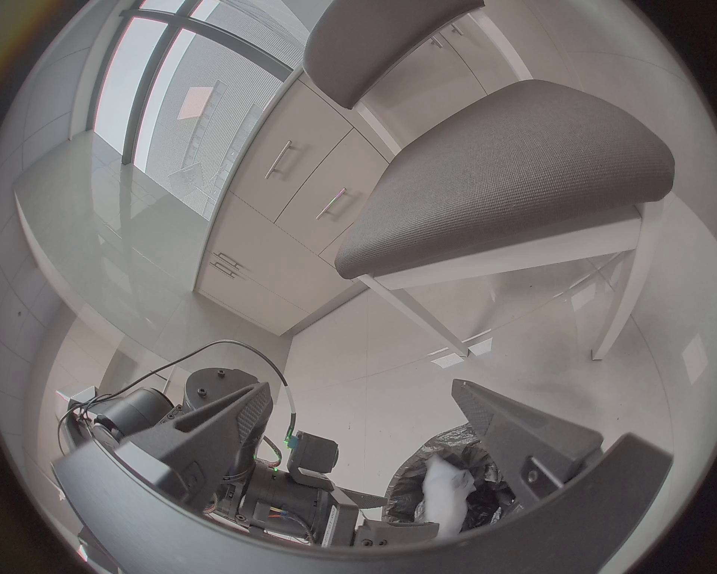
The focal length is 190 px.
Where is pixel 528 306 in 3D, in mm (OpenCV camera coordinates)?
(443, 50, 402)

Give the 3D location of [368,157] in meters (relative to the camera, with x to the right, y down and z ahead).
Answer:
(0.029, -0.398, 0.528)

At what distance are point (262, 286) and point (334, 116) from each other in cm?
83.1

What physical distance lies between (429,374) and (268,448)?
1.081 metres

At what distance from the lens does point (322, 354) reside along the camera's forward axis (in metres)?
1.006

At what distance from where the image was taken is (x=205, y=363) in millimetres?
868

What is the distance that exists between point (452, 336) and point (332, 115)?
26.58 inches

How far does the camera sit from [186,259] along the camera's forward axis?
1.020m

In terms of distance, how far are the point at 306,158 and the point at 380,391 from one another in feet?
2.637

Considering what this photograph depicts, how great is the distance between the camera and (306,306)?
1.067m

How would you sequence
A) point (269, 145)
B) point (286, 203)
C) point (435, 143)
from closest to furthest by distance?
point (435, 143)
point (269, 145)
point (286, 203)

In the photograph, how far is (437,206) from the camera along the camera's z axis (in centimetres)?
14.5

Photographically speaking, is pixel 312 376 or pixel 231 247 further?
pixel 312 376

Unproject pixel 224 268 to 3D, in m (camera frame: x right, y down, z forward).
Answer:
(-0.692, -0.094, 0.870)

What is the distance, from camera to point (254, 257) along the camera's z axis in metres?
0.820

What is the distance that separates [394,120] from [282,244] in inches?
24.14

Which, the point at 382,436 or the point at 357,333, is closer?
the point at 382,436

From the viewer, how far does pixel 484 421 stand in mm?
62

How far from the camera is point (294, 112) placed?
425 mm

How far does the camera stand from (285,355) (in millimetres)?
1293

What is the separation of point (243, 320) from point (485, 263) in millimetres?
1378

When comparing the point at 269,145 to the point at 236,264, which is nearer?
the point at 269,145

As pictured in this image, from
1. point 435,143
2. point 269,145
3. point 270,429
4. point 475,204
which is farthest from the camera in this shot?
point 270,429
